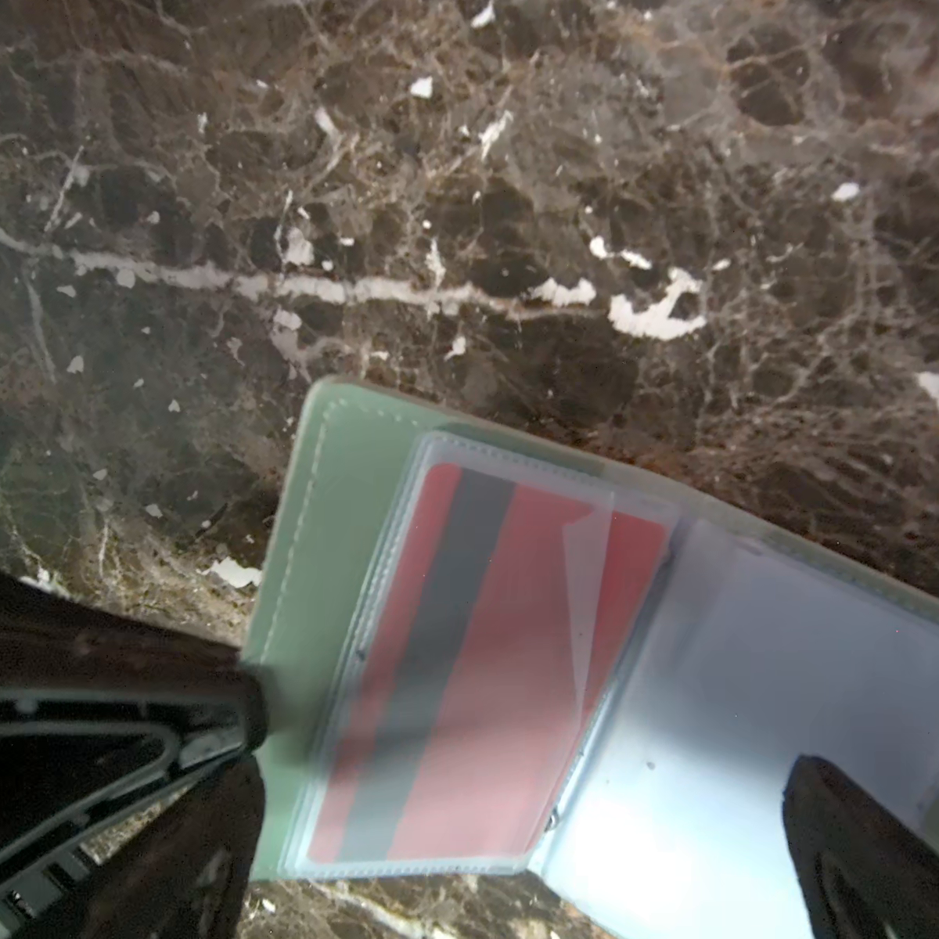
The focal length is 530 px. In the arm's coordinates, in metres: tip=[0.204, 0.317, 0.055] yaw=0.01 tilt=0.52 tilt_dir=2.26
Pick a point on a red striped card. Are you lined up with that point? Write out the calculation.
Red striped card: pixel (490, 649)
Where the gripper would land: (546, 729)
Gap right in the image ≈ -0.008 m
Gap up in the image ≈ 0.019 m
Image right, in the arm's axes = (cos(yaw), sin(yaw)) = (cos(0.01), sin(0.01)) = (1.000, 0.010)
Image up, in the arm's axes = (-sin(yaw), cos(yaw)) = (-0.010, 1.000)
Move = gap right · image right + gap up · image up = -0.008 · (1.000, 0.010) + 0.019 · (-0.010, 1.000) = (-0.008, 0.019) m
New position = tip + move = (0.204, 0.317) + (-0.008, 0.019) = (0.196, 0.336) m
Length of the move = √((-0.008)² + 0.019²) = 0.021 m
Lined up (within 0.02 m)? 0.021 ≥ 0.02, so no
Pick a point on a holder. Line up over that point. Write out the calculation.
Holder: pixel (334, 505)
Where the gripper would land: (546, 729)
Gap right in the image ≈ -0.027 m
Gap up in the image ≈ 0.048 m
Image right, in the arm's axes = (cos(yaw), sin(yaw)) = (cos(0.01), sin(0.01)) = (1.000, 0.010)
Image up, in the arm's axes = (-sin(yaw), cos(yaw)) = (-0.010, 1.000)
Move = gap right · image right + gap up · image up = -0.027 · (1.000, 0.010) + 0.048 · (-0.010, 1.000) = (-0.027, 0.048) m
New position = tip + move = (0.204, 0.317) + (-0.027, 0.048) = (0.177, 0.365) m
Length of the move = √((-0.027)² + 0.048²) = 0.055 m
Lined up already (within 0.02 m)? 0.055 ≥ 0.02, so no
